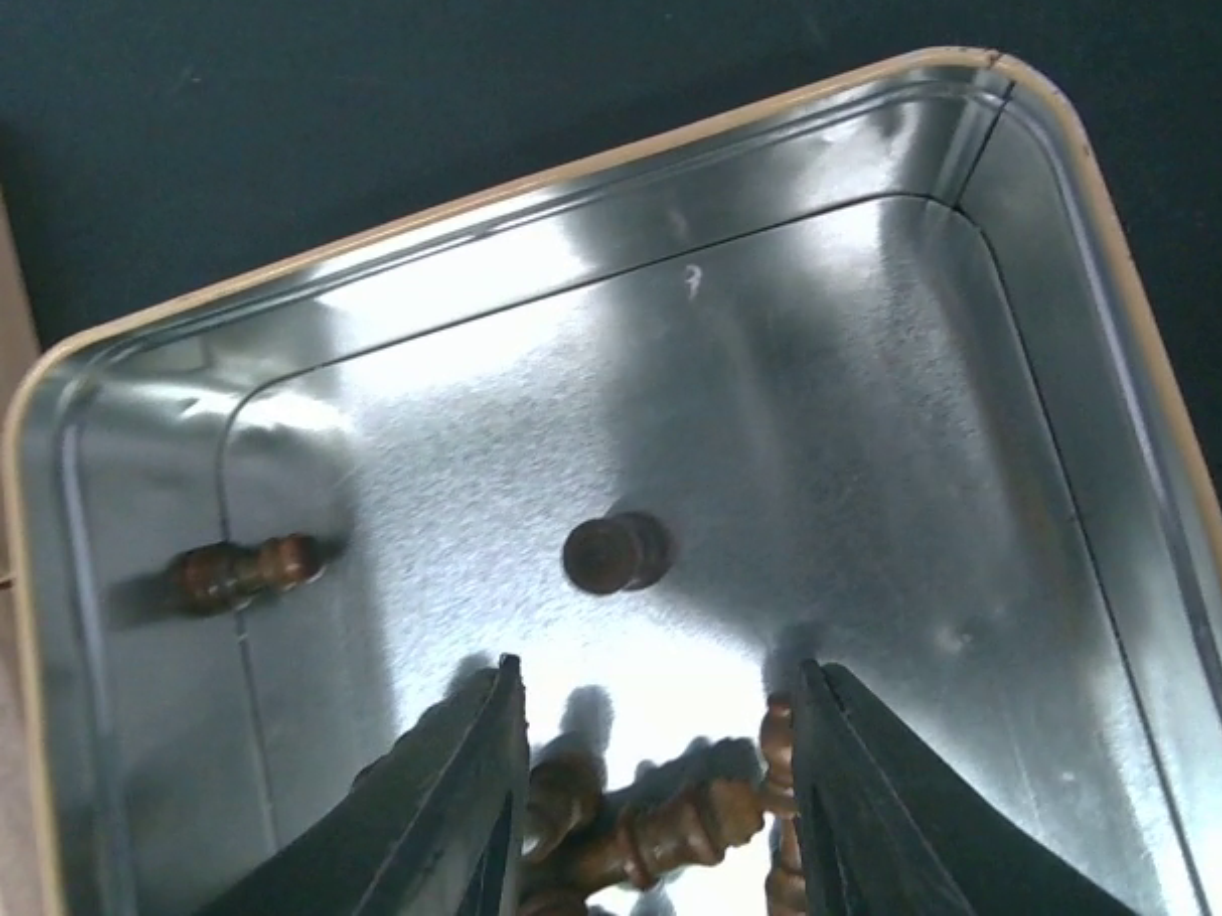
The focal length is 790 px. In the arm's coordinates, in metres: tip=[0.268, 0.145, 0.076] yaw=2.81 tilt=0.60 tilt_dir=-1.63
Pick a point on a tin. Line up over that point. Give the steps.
Tin: pixel (866, 413)
Going straight down, the gripper lands at: (717, 638)
Gap right in the picture ≈ 0.032 m
Gap up in the picture ≈ 0.046 m
Picture right, in the arm's axes = (cos(yaw), sin(yaw)) = (cos(2.81), sin(2.81)) = (-0.946, 0.326)
Picture up, in the arm's axes = (-sin(yaw), cos(yaw)) = (-0.326, -0.946)
Move = gap right * picture right + gap up * picture up = 0.032 * (-0.946, 0.326) + 0.046 * (-0.326, -0.946) = (-0.045, -0.033) m
Target = tip + move = (0.268, 0.145) + (-0.045, -0.033) = (0.223, 0.112) m
Length of the move = sqrt((-0.045)^2 + (-0.033)^2) = 0.056 m
Lined up to begin with (within 0.02 m)? 0.056 >= 0.02, so no
